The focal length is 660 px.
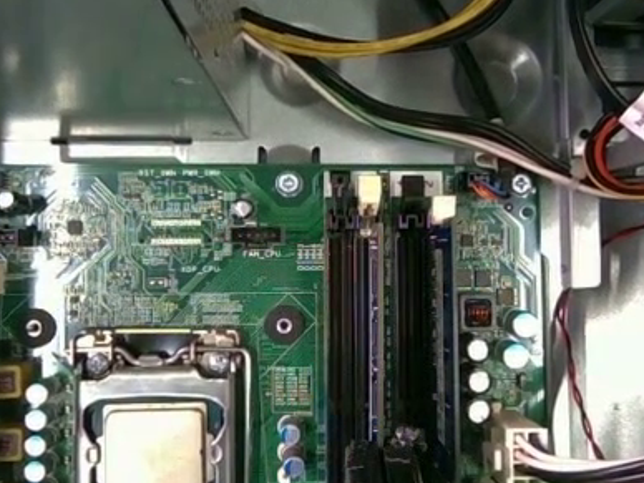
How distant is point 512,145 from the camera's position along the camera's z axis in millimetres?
199

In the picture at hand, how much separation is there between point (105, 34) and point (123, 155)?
0.10 metres

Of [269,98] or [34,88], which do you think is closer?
[34,88]

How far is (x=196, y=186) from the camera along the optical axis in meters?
0.21

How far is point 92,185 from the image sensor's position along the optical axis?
20.5 cm

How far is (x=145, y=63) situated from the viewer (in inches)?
4.94

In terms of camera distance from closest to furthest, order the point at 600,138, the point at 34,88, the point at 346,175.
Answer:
the point at 34,88, the point at 600,138, the point at 346,175

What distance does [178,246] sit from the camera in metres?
0.20

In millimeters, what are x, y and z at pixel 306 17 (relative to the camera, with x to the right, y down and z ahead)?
(-5, -75, 218)

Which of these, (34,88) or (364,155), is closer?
(34,88)

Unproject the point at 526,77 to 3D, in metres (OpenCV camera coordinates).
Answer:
(0.069, -0.056, 0.218)

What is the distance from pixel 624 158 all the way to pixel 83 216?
0.527 ft

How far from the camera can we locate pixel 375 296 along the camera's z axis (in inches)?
7.90

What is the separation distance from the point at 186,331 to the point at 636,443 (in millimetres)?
155

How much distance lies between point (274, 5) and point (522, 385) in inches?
5.74

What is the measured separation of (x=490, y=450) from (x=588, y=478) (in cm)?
3.1

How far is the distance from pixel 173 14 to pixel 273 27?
0.10 m

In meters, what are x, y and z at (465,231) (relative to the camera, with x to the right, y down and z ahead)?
(0.045, -0.003, 0.207)

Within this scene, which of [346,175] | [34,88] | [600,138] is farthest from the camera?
[346,175]

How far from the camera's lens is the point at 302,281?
20.5 centimetres

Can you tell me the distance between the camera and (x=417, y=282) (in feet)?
0.64

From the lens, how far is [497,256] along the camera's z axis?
0.21 meters

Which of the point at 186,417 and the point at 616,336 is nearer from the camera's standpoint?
the point at 186,417
